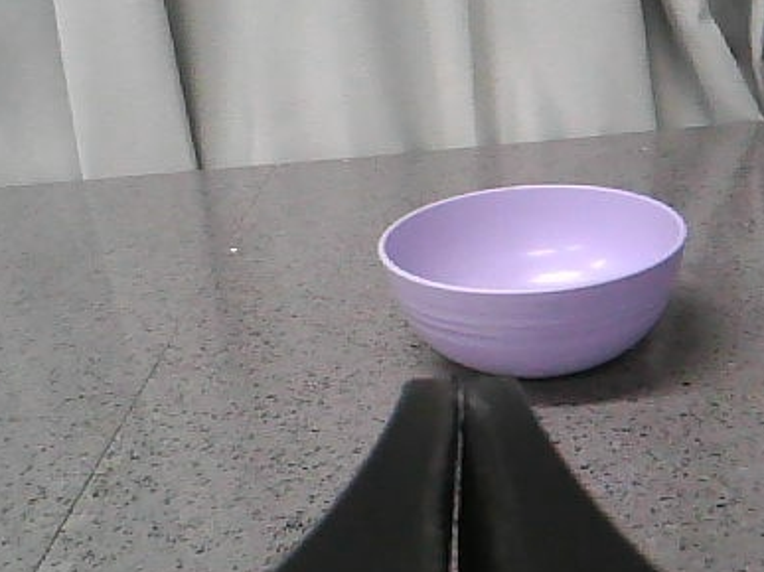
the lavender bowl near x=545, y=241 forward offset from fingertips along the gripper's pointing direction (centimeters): 34.8
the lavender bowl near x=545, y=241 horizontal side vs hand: right
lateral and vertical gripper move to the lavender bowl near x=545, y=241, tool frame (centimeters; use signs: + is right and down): (4.4, 12.3)
